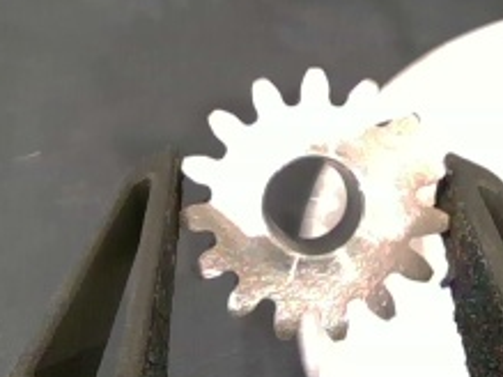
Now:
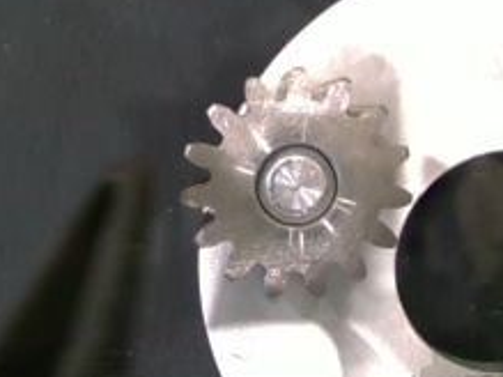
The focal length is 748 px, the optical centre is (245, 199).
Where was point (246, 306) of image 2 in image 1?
hidden
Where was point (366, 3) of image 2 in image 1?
[466, 52]
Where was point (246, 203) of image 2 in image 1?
moved
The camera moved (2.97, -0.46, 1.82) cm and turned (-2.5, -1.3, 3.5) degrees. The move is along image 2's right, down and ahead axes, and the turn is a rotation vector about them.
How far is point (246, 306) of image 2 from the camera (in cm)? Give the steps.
Same point in image 1: hidden, so can't triangulate
Estimated depth: about 16.7 cm
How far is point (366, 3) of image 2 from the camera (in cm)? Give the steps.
Same point in image 1: (466, 52)
Lens distortion: small
Without the rotation = (466, 52) rotated by (2.5, 1.3, -3.5) degrees = (476, 3)
Disparity in x = 476 - 366 = 110 px
Pixels from centre = 476 - 245 = 231 px
Depth = (focal length * move right - pixels from centre * move ahead) / disparity = (748 * 2.97 - 231 * 1.82) / 110 = (2221.56 - 420.42) / 110 = 1801.14 / 110 = 16.4 cm
